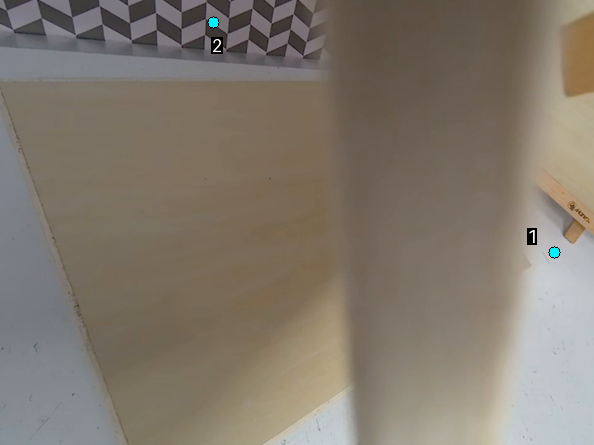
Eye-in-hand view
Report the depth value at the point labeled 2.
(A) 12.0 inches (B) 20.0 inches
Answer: B
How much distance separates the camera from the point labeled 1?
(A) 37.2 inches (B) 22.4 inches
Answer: B
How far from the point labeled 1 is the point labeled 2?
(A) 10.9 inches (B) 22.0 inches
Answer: B
